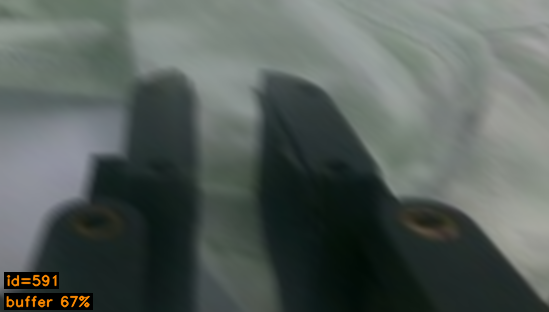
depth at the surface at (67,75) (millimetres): 132
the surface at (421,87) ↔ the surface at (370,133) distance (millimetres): 27
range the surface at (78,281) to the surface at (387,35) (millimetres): 112
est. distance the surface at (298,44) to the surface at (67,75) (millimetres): 55
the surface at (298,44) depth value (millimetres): 108
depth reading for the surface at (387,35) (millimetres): 153
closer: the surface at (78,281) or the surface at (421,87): surface at (78,281)
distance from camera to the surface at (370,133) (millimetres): 113
